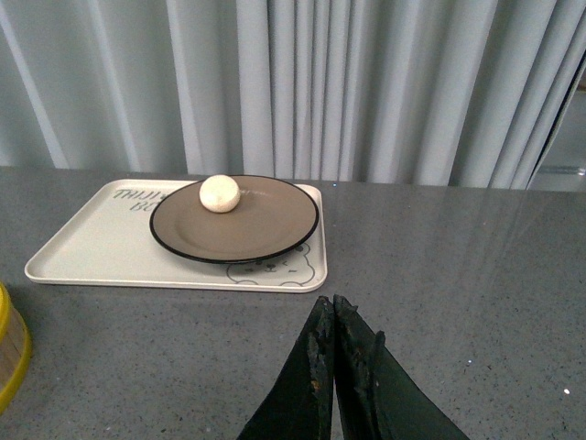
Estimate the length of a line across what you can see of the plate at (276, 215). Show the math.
True size ≈ 22.4 cm
Edges: (150, 219), (318, 219)
Size in pixels = 318 - 150 = 168 px
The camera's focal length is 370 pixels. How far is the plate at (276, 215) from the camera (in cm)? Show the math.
Depth = focal length * true size / size in pixels = 370 * 22.4 / 168 = 49.3 cm
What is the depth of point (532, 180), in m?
0.680
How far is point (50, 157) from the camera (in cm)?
73.0
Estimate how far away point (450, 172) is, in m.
0.682
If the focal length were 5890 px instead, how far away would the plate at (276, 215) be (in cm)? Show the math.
Depth = focal length * true size / size in pixels = 5890 * 22.4 / 168 = 785.3 cm
